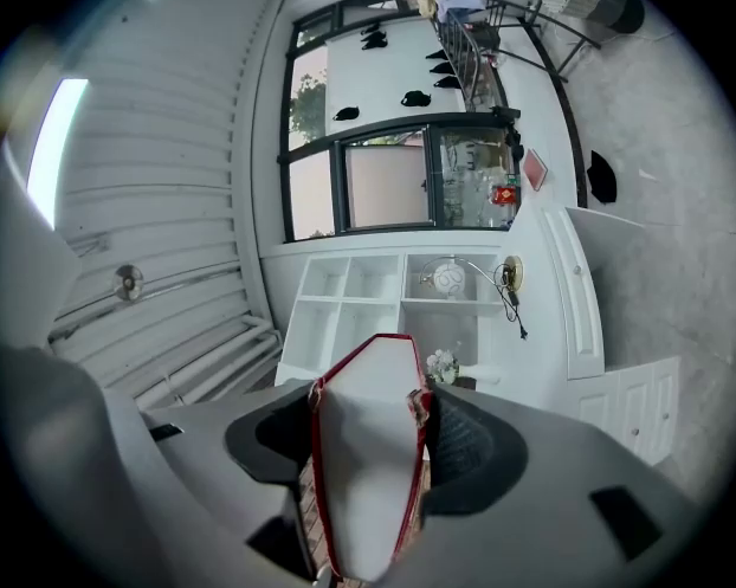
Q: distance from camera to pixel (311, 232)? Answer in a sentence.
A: The z-distance from the camera to pixel (311, 232) is 76.5 in.
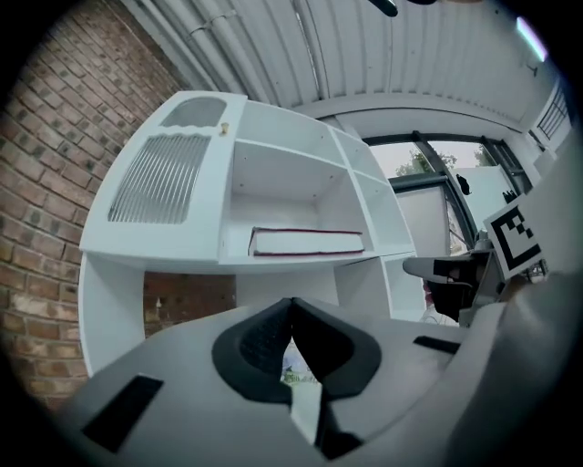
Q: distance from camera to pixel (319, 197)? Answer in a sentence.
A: The z-distance from the camera to pixel (319, 197) is 25.3 in.
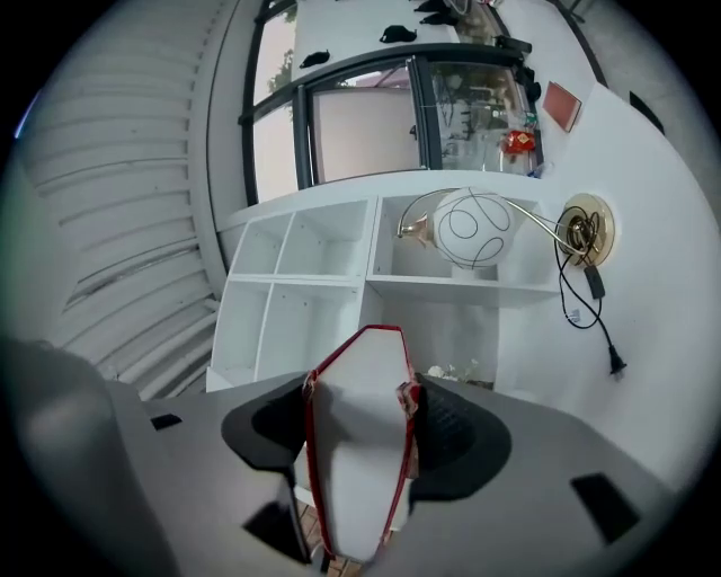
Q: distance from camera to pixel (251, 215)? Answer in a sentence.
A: The z-distance from the camera to pixel (251, 215) is 40.7 in.
